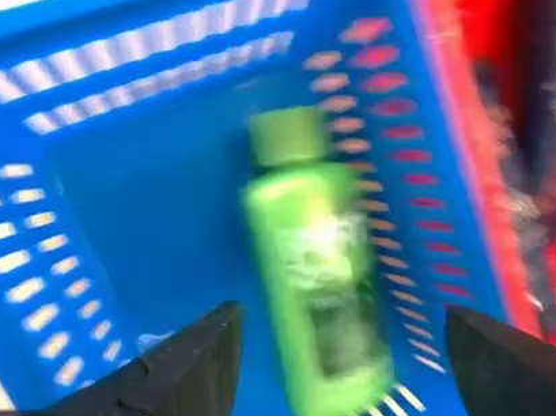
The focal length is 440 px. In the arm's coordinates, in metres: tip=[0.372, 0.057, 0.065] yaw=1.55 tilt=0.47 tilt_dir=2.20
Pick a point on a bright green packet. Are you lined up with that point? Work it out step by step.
Bright green packet: at (316, 309)
Going straight down, the gripper lands at: (313, 305)
Offset right in the picture ~ 0.001 m
Offset up in the picture ~ -0.001 m
Picture right, in the arm's axes = (cos(yaw), sin(yaw)) = (cos(1.55), sin(1.55)) = (0.021, 1.000)
Picture up, in the arm's axes = (-sin(yaw), cos(yaw)) = (-1.000, 0.021)
Move = offset right * picture right + offset up * picture up = 0.001 * (0.021, 1.000) + (-0.001) * (-1.000, 0.021) = (0.001, 0.001) m
Goal = tip + move = (0.372, 0.057) + (0.001, 0.001) = (0.373, 0.058) m
Length of the move = sqrt(0.001**2 + 0.001**2) = 0.001 m
Lined up (within 0.02 m)? 0.001 < 0.02, so yes
